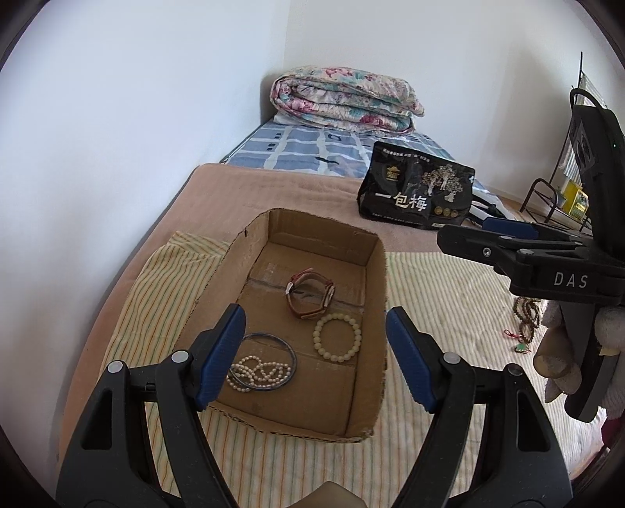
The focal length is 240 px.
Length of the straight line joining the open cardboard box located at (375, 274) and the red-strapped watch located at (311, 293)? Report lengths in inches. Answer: Estimated: 3.3 inches.
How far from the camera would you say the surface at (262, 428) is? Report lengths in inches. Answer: Maybe 5.2 inches.
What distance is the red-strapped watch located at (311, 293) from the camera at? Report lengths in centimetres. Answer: About 30.1 centimetres from the camera.
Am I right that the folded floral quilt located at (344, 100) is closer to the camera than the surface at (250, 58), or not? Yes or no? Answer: no
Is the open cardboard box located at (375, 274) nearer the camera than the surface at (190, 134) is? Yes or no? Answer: yes
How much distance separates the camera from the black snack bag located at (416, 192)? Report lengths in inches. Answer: The black snack bag located at (416, 192) sits about 16.9 inches away.
